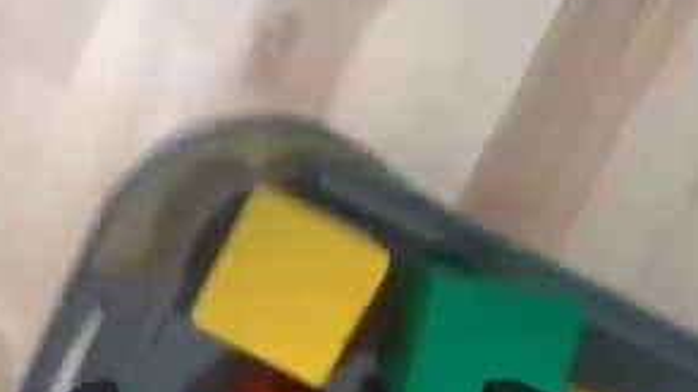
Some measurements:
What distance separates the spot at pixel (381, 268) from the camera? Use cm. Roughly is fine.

about 15cm

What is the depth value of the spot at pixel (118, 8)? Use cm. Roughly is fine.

about 18cm

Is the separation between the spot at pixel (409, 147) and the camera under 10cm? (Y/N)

N

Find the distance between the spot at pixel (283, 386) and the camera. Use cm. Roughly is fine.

about 17cm

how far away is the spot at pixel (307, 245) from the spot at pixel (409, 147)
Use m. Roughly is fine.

about 0.05m

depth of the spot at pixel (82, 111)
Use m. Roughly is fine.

about 0.18m

